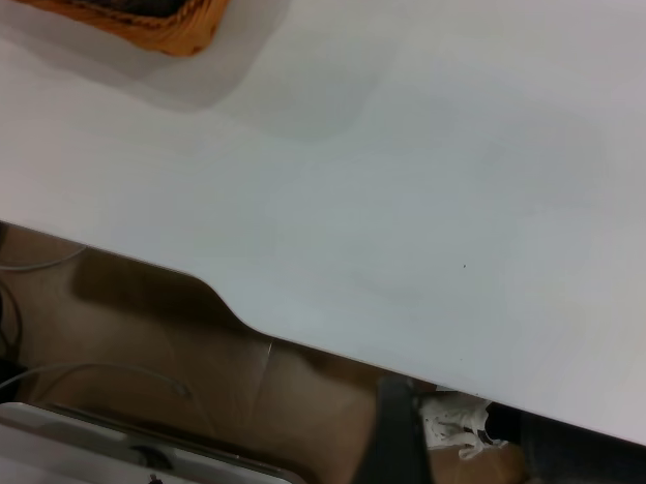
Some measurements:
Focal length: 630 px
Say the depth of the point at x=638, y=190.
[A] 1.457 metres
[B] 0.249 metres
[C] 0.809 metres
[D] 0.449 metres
D
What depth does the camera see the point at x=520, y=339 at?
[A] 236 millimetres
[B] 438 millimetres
B
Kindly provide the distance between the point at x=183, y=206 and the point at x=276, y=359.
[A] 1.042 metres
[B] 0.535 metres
A
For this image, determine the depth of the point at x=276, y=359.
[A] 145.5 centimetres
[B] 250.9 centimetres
A
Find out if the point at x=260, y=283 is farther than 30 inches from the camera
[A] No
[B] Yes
A
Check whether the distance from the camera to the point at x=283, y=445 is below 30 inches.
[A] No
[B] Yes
A
